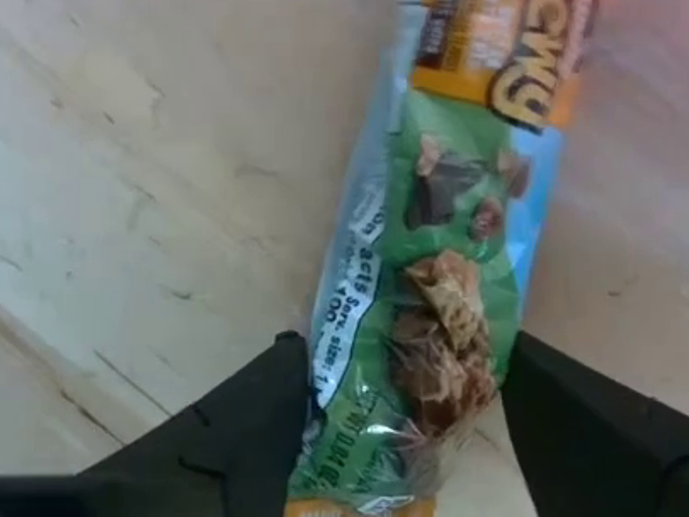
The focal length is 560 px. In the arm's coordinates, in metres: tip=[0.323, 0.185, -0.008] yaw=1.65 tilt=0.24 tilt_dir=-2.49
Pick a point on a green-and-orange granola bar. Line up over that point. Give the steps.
Green-and-orange granola bar: at (443, 271)
Spot straight below the gripper: (417, 364)
Gap right in the picture ≈ 0.004 m
Gap up in the picture ≈ 0.022 m
Picture right, in the arm's axes = (cos(yaw), sin(yaw)) = (cos(1.65), sin(1.65)) = (-0.079, 0.997)
Picture up, in the arm's axes = (-sin(yaw), cos(yaw)) = (-0.997, -0.079)
Move = gap right × picture right + gap up × picture up = 0.004 × (-0.079, 0.997) + 0.022 × (-0.997, -0.079) = (-0.022, 0.002) m
Goal = tip + move = (0.323, 0.185) + (-0.022, 0.002) = (0.301, 0.187) m
Length of the move = √((-0.022)² + 0.002²) = 0.022 m
Lined up to begin with (within 0.02 m)? 0.022 ≥ 0.02, so no
